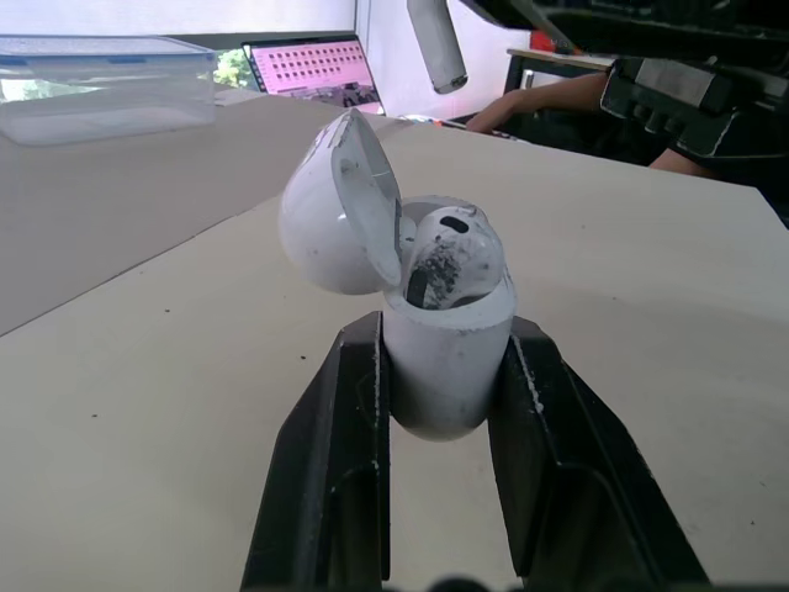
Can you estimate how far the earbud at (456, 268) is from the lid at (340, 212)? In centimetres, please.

1.9 centimetres.

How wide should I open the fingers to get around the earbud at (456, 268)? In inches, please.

0.5 inches.

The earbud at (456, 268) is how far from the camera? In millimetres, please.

68 millimetres.

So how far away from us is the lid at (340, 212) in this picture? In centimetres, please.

5.9 centimetres.

